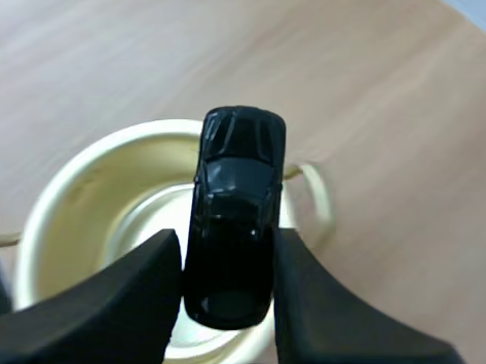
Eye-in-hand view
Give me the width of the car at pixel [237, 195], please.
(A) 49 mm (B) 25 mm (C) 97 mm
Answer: B
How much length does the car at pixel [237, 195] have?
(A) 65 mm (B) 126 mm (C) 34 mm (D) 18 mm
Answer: A
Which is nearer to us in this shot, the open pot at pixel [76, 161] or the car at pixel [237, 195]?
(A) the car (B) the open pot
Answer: A
